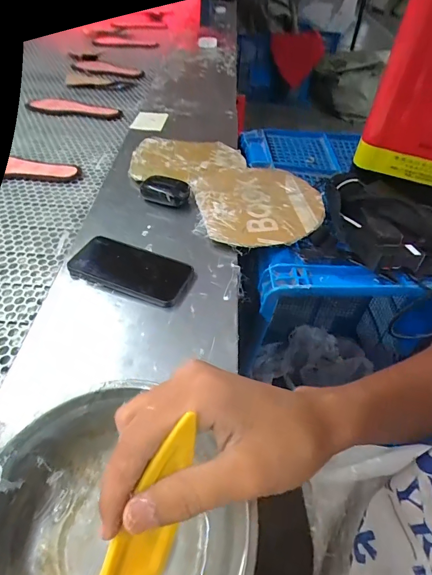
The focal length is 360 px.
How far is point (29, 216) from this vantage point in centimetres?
61.4

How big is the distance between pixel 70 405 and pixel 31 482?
6.8 cm

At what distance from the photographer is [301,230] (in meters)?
0.55

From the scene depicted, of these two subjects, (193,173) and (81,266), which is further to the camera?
(193,173)

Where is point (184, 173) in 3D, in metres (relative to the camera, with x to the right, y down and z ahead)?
(-0.058, -0.212, 0.674)

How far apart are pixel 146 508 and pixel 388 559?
0.24 m

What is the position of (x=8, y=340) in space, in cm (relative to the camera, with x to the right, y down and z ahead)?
(-25.2, 6.4, 43.9)

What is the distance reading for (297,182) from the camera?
2.059 ft

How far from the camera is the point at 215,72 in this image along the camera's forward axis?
1105 millimetres

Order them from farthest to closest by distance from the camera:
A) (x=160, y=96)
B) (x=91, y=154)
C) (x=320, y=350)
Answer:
(x=320, y=350)
(x=160, y=96)
(x=91, y=154)

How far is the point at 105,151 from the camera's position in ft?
2.54

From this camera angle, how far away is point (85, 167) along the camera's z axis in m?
0.73

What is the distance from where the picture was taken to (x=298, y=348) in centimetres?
125.2

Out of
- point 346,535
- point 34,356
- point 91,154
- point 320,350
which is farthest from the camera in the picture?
point 320,350

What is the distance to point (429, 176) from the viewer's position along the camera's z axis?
62.6 cm

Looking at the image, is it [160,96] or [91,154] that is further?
[160,96]

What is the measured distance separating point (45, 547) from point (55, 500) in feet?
0.10

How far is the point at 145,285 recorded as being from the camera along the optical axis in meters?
0.47

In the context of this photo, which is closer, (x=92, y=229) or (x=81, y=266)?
(x=81, y=266)

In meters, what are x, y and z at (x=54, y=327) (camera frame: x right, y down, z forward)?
(-0.199, 0.050, 0.445)

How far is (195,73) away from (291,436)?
1.16 m

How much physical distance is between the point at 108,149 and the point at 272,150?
0.35 meters

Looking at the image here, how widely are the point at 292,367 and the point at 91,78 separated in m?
1.09
